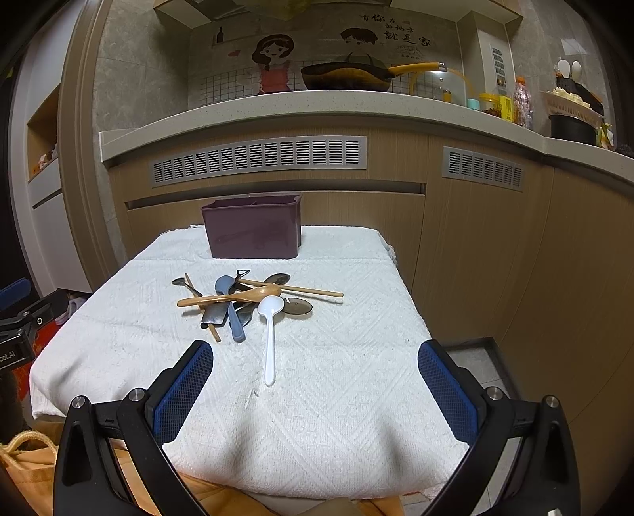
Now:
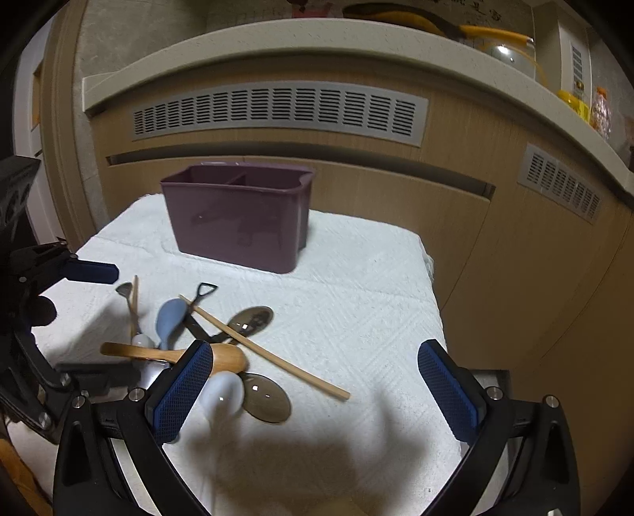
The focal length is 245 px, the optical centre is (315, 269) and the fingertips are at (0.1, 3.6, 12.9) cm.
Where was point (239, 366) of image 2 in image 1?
[278, 294]
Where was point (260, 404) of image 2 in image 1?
[293, 308]
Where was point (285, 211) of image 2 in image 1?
[288, 220]
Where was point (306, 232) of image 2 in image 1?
[300, 236]
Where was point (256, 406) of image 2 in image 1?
[291, 310]
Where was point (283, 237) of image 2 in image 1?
[288, 238]
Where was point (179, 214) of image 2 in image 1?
[212, 232]
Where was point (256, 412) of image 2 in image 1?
[291, 312]
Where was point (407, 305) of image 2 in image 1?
[371, 262]
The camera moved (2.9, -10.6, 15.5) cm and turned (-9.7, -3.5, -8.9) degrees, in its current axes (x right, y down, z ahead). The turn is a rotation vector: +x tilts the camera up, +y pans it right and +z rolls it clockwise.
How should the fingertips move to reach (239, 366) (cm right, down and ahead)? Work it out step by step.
In image 1: (278, 294)
Lens distortion: too large to triangulate
Estimated depth ≈ 17.4 cm
Right of the camera ≈ -6.0 cm
Down from the camera ≈ 7.6 cm
Offset = (right, down, depth) − fingertips = (-6.0, 7.6, 17.4) − (0.1, 3.6, 12.9) = (-6.1, 4.0, 4.5) cm
Between the fingers? no
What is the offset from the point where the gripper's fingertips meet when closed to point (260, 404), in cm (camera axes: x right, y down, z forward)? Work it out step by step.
In image 1: (293, 308)
Lens distortion: too large to triangulate
Estimated depth ≈ 15.6 cm
Right of the camera ≈ -4.0 cm
Down from the camera ≈ 9.8 cm
Offset = (right, down, depth) − fingertips = (-4.0, 9.8, 15.6) − (0.1, 3.6, 12.9) = (-4.1, 6.2, 2.7) cm
Between the fingers? no
